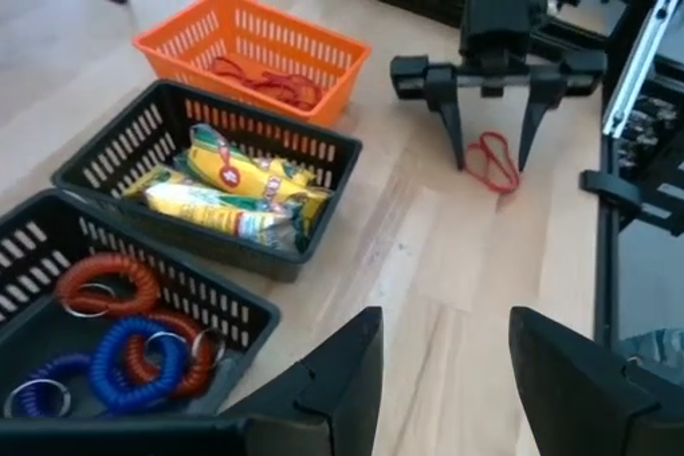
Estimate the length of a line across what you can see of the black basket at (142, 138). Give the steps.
True span ≈ 15.6 cm
Opposite edges: (95, 136), (332, 215)
Span in the image = sqrt((332 - 95)^2 + (215 - 136)^2) = 250 px
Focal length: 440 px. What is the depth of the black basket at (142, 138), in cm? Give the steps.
Distance from the camera = focal length * true span / span in the image = 440 * 15.6 / 250 = 27.5 cm
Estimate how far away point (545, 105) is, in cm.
38.8
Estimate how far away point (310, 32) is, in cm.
38.1
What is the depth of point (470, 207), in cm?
36.6
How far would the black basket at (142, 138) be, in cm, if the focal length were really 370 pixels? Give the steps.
Distance from the camera = focal length * true span / span in the image = 370 * 15.6 / 250 = 23.1 cm
